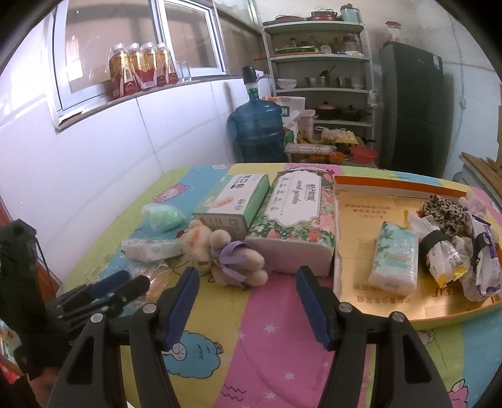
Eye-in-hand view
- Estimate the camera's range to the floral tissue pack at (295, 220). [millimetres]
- 179 millimeters.
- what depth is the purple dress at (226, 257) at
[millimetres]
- 172 millimeters.
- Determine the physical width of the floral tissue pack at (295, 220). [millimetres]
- 80 millimeters.
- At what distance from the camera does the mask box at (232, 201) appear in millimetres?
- 208 millimeters.
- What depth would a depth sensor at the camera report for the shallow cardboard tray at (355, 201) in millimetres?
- 266 millimeters.
